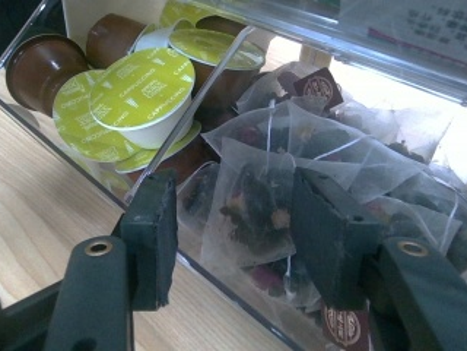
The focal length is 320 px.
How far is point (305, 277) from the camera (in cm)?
12.5
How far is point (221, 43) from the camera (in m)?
0.161
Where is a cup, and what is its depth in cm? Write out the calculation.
Location: (45, 60)
Edges: (17, 102), (67, 39)
Size in pixels = √((67 − 17)² + (102 − 39)²) = 80 px
True size ≈ 4.9 cm
Distance from the camera = focal length × true size / size in pixels = 320 × 4.9 / 80 = 19.6 cm
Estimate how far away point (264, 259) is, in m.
0.123
